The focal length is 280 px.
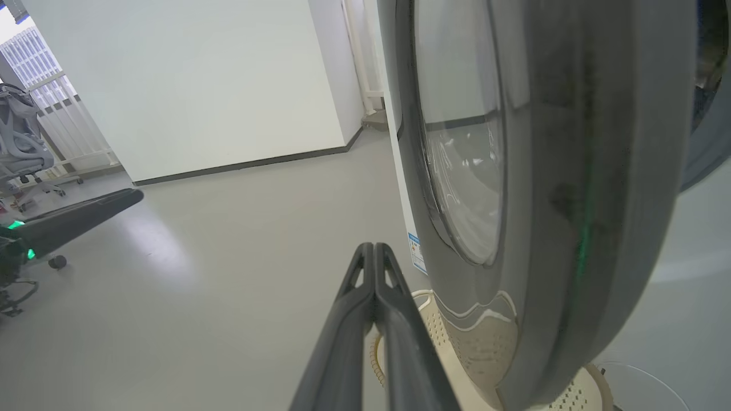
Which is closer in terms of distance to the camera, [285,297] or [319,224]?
[285,297]

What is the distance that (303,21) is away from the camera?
1.261 metres

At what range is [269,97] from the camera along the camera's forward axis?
1.489 metres

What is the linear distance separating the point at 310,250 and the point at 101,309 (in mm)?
692

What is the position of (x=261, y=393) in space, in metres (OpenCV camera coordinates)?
(-0.199, 0.357, 0.521)

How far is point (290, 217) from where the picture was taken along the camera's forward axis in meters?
1.126

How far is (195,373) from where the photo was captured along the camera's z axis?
1.935 feet

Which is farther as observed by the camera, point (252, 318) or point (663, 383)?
point (252, 318)

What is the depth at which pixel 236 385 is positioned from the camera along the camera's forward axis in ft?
1.788

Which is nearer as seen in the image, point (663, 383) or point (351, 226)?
point (663, 383)

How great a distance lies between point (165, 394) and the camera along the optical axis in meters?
0.555

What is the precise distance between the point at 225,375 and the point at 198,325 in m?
0.203

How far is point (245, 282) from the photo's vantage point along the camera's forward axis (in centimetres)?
82.7

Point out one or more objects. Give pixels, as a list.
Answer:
- office chair (23,143)

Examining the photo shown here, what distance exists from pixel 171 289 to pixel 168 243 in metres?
0.345

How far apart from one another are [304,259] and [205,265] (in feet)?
1.220

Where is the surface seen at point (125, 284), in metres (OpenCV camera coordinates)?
(-0.847, 0.279, 0.953)

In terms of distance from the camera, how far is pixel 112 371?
24.89 inches
